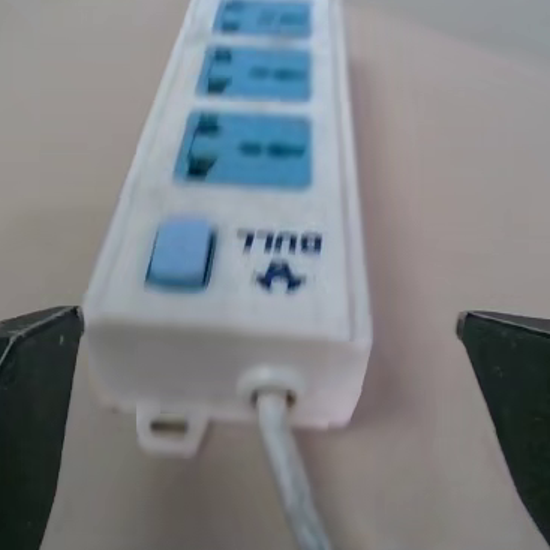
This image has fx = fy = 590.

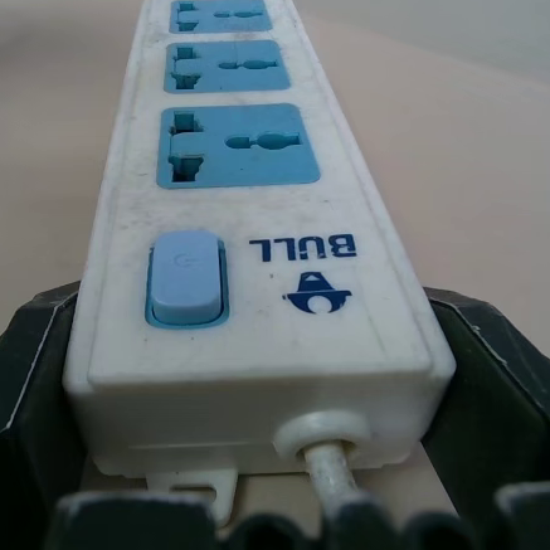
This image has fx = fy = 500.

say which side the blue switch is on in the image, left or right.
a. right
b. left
b. left
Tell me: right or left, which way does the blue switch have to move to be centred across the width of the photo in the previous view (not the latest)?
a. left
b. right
b. right
